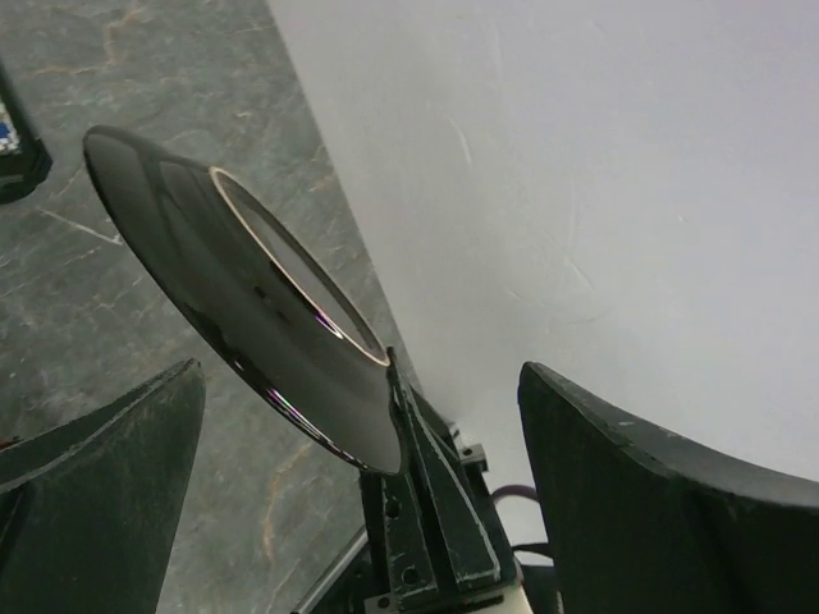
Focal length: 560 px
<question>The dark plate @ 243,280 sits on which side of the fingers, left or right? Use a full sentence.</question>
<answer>With the gripper as reference, the dark plate sits to the left.</answer>
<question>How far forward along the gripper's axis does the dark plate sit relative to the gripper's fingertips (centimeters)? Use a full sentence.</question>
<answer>Measured along the approach axis, the fingertips are short of the dark plate by 5.6 cm.</answer>
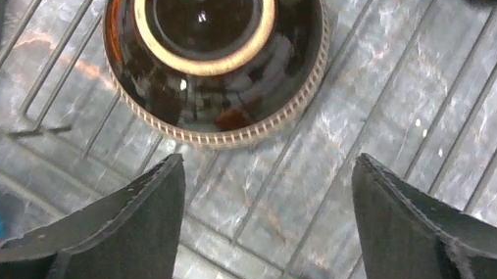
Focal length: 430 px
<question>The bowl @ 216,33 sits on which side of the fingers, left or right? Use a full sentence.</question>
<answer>With the gripper as reference, the bowl @ 216,33 sits to the left.</answer>
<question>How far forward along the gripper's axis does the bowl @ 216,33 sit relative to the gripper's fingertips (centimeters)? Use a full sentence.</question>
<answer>Measured along the approach axis, the fingertips are short of the bowl @ 216,33 by 4.3 cm.</answer>
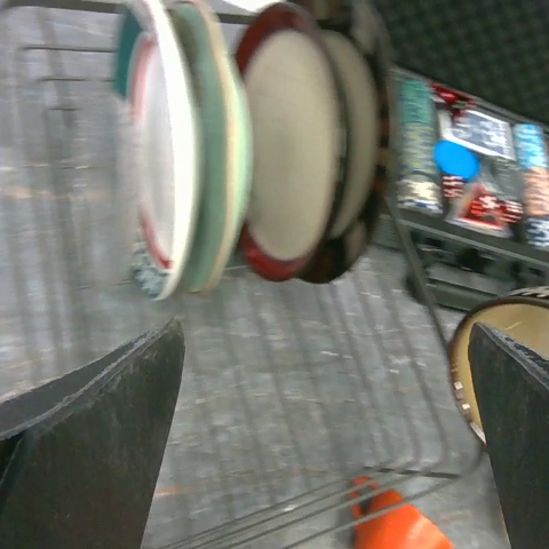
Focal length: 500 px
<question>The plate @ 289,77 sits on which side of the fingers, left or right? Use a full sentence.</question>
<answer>With the gripper as reference, the plate @ 289,77 sits to the left.</answer>
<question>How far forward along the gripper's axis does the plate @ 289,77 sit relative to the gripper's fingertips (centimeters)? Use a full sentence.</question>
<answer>Measured along the approach axis, the fingertips are short of the plate @ 289,77 by 25.6 cm.</answer>
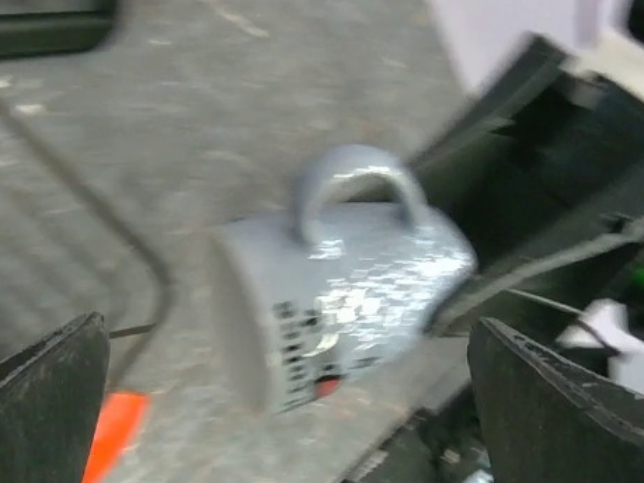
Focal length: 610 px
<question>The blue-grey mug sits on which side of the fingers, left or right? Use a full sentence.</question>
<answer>With the gripper as reference, the blue-grey mug sits to the right.</answer>
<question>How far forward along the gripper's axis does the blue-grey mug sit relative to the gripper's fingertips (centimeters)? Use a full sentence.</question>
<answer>Measured along the approach axis, the fingertips are short of the blue-grey mug by 3.2 cm.</answer>
